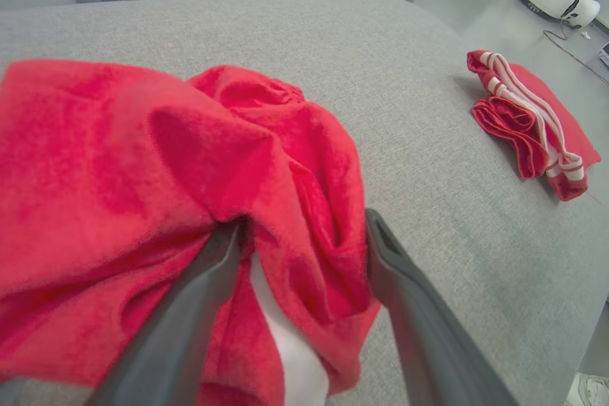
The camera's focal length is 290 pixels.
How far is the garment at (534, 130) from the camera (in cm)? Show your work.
Physical span ≈ 18.2 cm
Opposite edges: (470, 52), (584, 191)
Span in the image = sqrt((584 - 470)^2 + (191 - 52)^2) = 180 px
Distance from the camera = focal length * physical span / span in the image = 290 * 18.2 / 180 = 29.3 cm
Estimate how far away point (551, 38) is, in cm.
203.7
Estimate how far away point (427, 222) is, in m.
0.204
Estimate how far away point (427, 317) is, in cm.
6.8
